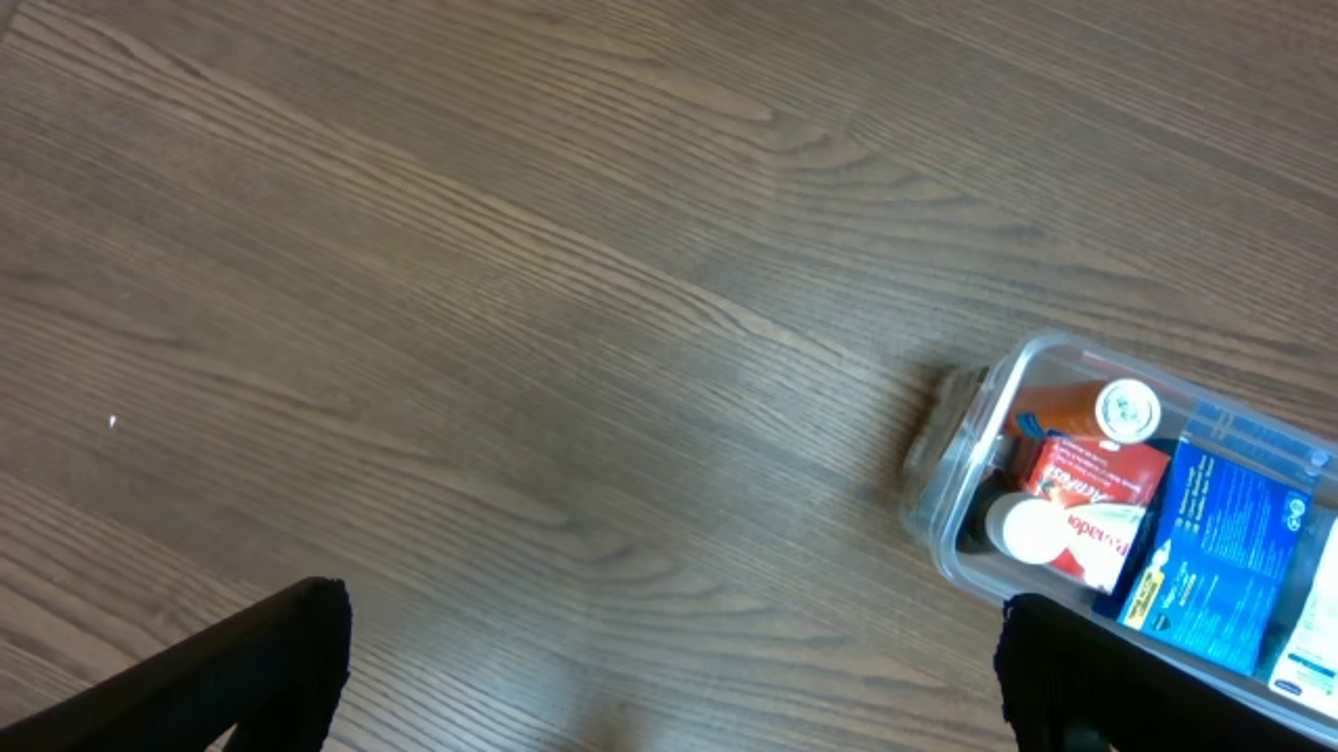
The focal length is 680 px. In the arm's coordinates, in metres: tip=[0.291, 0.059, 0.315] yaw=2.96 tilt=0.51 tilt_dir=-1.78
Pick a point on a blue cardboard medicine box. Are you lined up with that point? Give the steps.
Blue cardboard medicine box: pixel (1201, 598)
Spot straight below the gripper: (661, 459)
Error right in the image: about 0.306 m
Error up in the image: about -0.073 m
Image right, in the arm's axes = (cos(yaw), sin(yaw)) = (cos(2.96), sin(2.96)) = (-0.984, 0.181)
Image up, in the arm's axes = (-sin(yaw), cos(yaw)) = (-0.181, -0.984)
Move = error right * image right + error up * image up = 0.306 * (-0.984, 0.181) + (-0.073) * (-0.181, -0.984) = (-0.288, 0.127) m
Target = tip + move = (0.291, 0.059) + (-0.288, 0.127) = (0.003, 0.186) m
Length of the move = sqrt((-0.288)^2 + 0.127^2) = 0.315 m
Lined up (within 0.02 m)? 0.315 >= 0.02, so no
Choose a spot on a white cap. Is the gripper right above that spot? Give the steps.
White cap: pixel (1029, 529)
Spot straight below the gripper: (661, 459)
Error right in the image: about 0.166 m
Error up in the image: about -0.022 m
Image right, in the arm's axes = (cos(yaw), sin(yaw)) = (cos(2.96), sin(2.96)) = (-0.984, 0.181)
Image up, in the arm's axes = (-sin(yaw), cos(yaw)) = (-0.181, -0.984)
Move = error right * image right + error up * image up = 0.166 * (-0.984, 0.181) + (-0.022) * (-0.181, -0.984) = (-0.159, 0.052) m
Target = tip + move = (0.291, 0.059) + (-0.159, 0.052) = (0.132, 0.111) m
Length of the move = sqrt((-0.159)^2 + 0.052^2) = 0.167 m
Lined up (within 0.02 m)? 0.167 >= 0.02, so no
